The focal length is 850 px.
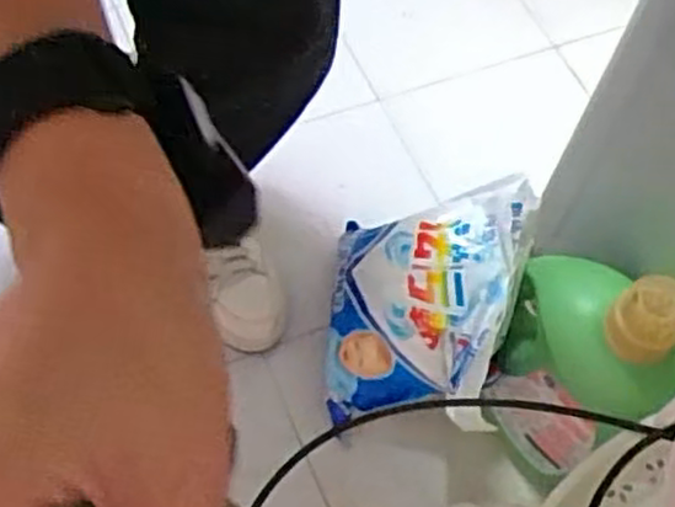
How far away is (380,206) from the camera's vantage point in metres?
1.205

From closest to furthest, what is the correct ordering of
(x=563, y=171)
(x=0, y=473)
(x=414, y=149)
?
1. (x=0, y=473)
2. (x=563, y=171)
3. (x=414, y=149)

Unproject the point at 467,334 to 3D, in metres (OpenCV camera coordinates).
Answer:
(0.130, 0.080, 0.857)

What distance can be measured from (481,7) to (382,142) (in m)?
0.341

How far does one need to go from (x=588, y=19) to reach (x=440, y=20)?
0.824 feet

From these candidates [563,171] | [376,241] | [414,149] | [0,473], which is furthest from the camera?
[414,149]

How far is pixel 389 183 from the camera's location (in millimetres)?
1217

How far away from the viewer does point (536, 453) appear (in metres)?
0.925

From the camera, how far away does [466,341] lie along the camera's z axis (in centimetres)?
85.1

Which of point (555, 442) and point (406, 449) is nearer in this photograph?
point (555, 442)

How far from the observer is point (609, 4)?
56.26 inches

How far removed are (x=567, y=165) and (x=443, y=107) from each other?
44.5cm

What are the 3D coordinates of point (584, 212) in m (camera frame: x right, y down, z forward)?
(0.245, -0.041, 0.851)

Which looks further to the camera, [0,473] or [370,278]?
[370,278]

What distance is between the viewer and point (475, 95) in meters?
1.321

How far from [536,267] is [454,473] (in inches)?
10.99

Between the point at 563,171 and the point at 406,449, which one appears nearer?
the point at 563,171

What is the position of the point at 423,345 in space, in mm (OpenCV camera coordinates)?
(91, 96, 901)

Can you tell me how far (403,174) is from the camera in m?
1.222

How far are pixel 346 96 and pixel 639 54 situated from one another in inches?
22.43

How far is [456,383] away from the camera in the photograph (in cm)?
83.2

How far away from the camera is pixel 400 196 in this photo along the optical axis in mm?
1217

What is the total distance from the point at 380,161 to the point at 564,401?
510 millimetres
